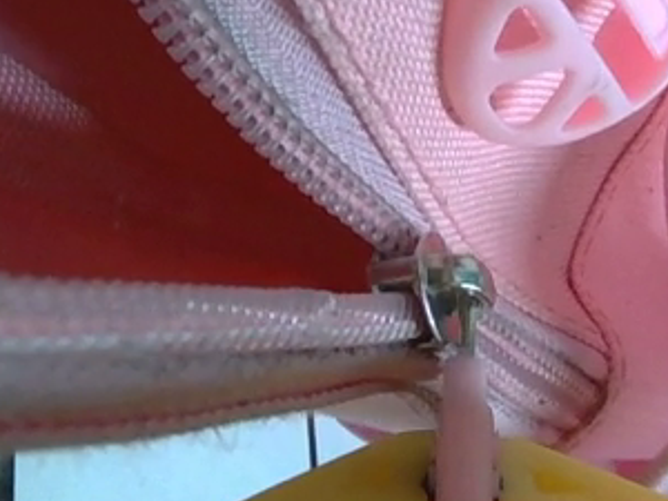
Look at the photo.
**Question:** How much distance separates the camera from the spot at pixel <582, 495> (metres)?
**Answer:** about 0.077 m

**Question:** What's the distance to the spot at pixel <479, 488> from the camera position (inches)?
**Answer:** about 3.0 in

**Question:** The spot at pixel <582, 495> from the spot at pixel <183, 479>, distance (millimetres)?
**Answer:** about 108 mm

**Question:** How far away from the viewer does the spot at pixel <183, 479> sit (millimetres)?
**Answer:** about 172 mm

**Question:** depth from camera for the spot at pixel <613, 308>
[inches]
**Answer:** about 4.5 in

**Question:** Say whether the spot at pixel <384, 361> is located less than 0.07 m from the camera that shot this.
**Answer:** nope

